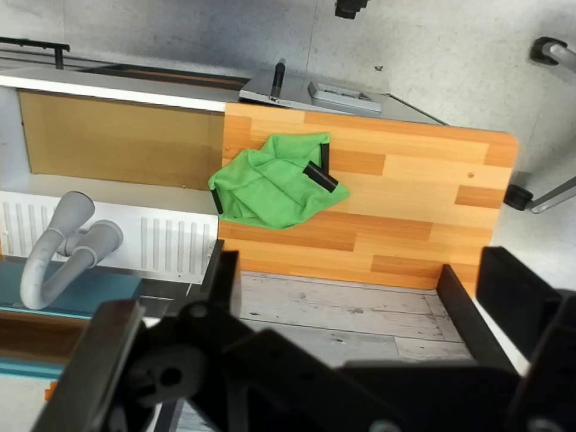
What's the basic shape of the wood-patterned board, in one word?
Rectangular

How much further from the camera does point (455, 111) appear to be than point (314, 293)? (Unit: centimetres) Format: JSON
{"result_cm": 47.9}

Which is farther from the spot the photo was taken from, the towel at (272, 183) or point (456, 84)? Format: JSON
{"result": "point (456, 84)"}

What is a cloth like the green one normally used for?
It's normally used for wiping and drying surfaces.

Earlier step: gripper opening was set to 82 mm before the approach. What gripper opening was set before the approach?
The gripper opening was set to 82 mm.

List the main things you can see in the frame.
A green cloth on a wood-patterned board, a grey curved pipe, a white slatted panel, a pale wood-look surface and black gripper parts.

